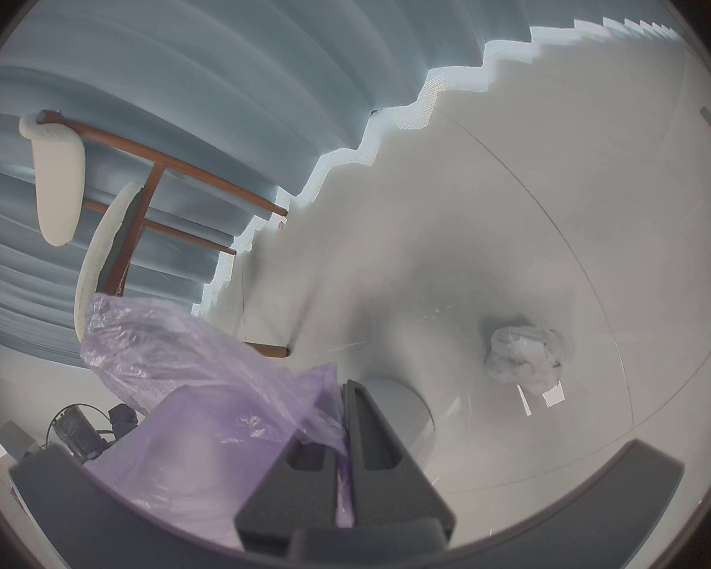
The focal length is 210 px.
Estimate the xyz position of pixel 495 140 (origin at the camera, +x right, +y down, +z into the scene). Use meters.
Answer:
(0.265, -0.269, 0.303)

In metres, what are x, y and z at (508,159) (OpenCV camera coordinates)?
(0.270, -0.218, 0.286)

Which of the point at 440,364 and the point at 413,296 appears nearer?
the point at 440,364

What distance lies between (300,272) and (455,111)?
537mm

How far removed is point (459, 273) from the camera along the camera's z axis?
31.1 centimetres

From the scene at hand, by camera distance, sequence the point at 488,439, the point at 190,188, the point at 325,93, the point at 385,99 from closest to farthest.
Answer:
the point at 488,439, the point at 325,93, the point at 385,99, the point at 190,188

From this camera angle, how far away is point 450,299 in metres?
0.311

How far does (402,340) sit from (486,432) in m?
0.194

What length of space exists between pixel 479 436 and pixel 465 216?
1.122 ft

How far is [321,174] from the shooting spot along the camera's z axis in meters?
0.577

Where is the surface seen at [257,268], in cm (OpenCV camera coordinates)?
(-33.2, -5.4, 66.7)

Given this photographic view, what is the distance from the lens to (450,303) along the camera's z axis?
0.309 m

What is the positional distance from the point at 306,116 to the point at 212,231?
544 millimetres

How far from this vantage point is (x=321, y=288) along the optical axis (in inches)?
18.57

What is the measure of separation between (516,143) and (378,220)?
1.019 feet

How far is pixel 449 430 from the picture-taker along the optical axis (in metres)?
0.263

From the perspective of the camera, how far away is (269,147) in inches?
17.57

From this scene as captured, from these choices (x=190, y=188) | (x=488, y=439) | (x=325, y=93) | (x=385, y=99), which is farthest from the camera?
(x=190, y=188)

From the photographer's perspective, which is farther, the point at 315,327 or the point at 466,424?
the point at 315,327

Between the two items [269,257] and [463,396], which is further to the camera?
[269,257]

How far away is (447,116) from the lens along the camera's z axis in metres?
0.371

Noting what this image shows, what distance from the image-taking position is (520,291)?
25.3cm

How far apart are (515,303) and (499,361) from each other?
0.087 meters
